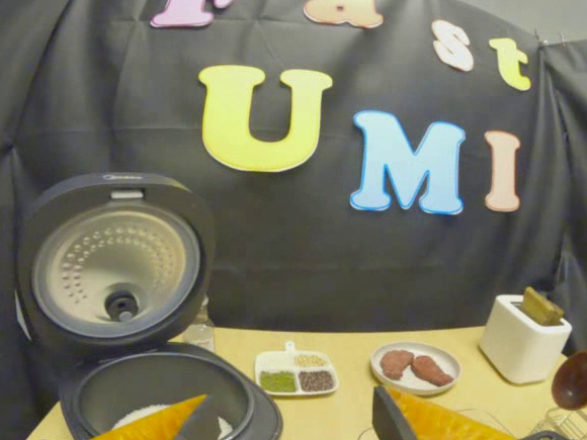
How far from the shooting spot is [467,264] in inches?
38.90

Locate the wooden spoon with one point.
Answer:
(583,375)

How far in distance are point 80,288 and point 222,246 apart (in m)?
0.520

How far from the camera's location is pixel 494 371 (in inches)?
24.18

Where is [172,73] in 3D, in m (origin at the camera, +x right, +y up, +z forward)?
(-0.329, 0.463, 0.762)

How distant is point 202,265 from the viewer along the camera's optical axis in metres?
0.422

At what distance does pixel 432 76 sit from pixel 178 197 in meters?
0.931

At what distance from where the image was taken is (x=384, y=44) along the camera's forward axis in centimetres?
84.0

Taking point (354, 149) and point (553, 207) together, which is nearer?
point (354, 149)

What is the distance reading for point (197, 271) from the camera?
16.75 inches

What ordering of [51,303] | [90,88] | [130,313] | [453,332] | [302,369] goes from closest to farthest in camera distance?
[51,303] < [130,313] < [302,369] < [90,88] < [453,332]

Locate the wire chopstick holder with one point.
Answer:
(563, 424)

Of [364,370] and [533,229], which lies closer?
[364,370]

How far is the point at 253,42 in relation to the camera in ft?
2.584

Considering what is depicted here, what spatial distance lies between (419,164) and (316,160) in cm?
32.0

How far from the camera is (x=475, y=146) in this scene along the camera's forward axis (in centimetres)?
93.8

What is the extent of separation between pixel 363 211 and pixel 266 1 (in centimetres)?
79.5

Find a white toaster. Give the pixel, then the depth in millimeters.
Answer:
[522,334], 554 millimeters

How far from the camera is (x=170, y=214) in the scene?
0.357m

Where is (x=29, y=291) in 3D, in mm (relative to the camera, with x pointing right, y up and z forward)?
(-292, -83, 260)

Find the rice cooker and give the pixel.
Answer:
[168, 406]
